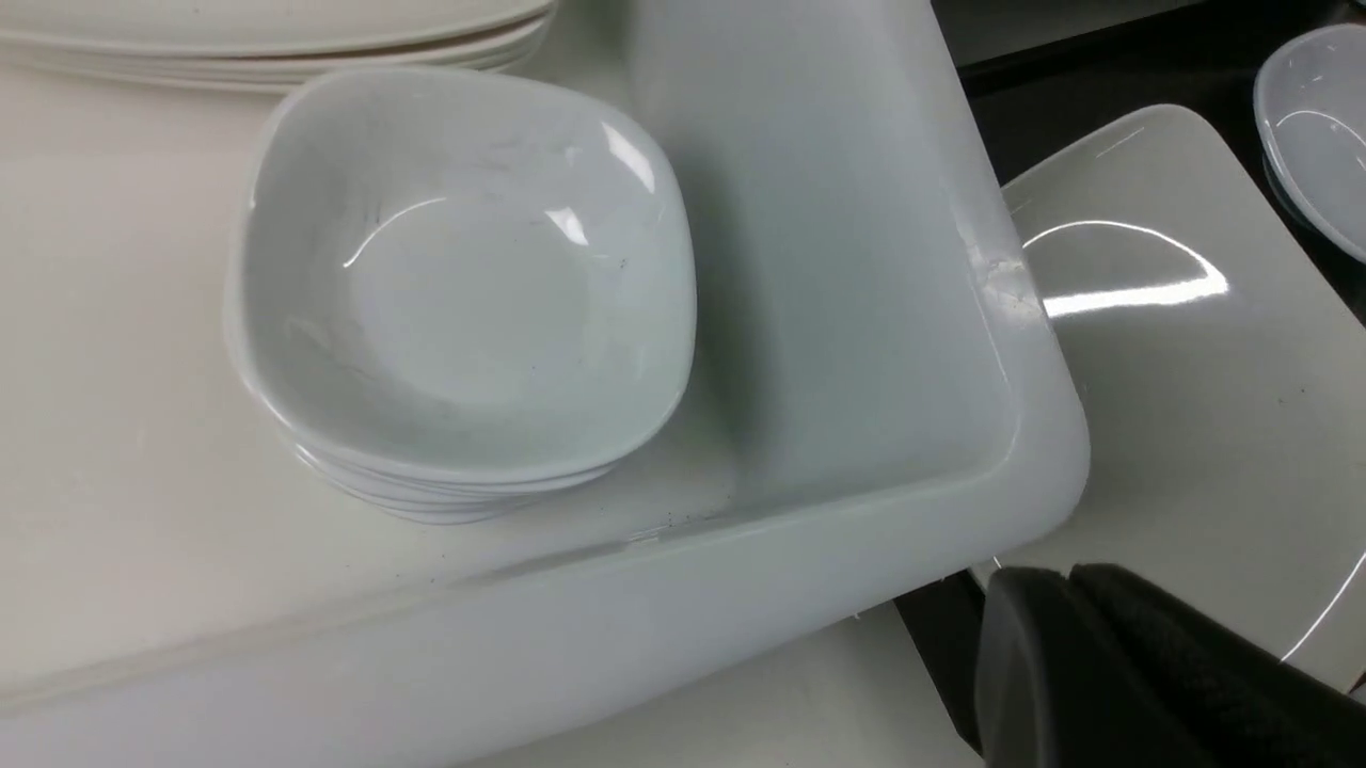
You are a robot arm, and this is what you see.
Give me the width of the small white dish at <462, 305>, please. ~0.122 m
